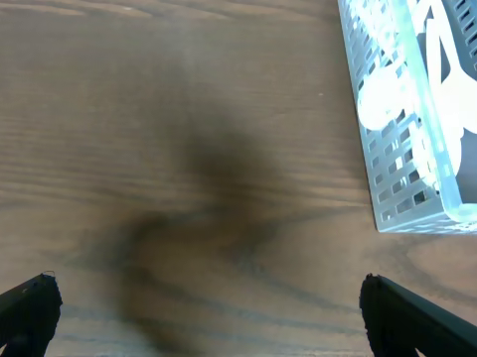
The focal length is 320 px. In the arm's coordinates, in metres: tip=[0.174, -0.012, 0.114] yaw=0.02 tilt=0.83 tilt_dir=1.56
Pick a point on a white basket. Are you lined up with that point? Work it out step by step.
White basket: at (403, 214)
Spot straight below the gripper: (198, 300)
Offset right in the picture ~ 0.128 m
Offset up in the picture ~ 0.051 m
Picture right, in the arm's axes = (cos(yaw), sin(yaw)) = (cos(0.02), sin(0.02)) = (1.000, 0.020)
Picture up, in the arm's axes = (-sin(yaw), cos(yaw)) = (-0.020, 1.000)
Move = offset right * picture right + offset up * picture up = 0.128 * (1.000, 0.020) + 0.051 * (-0.020, 1.000) = (0.127, 0.054) m
Target = tip + move = (0.174, -0.012) + (0.127, 0.054) = (0.301, 0.042) m
Distance to move = sqrt(0.127**2 + 0.054**2) = 0.138 m
Lined up (within 0.02 m)? 0.138 >= 0.02, so no
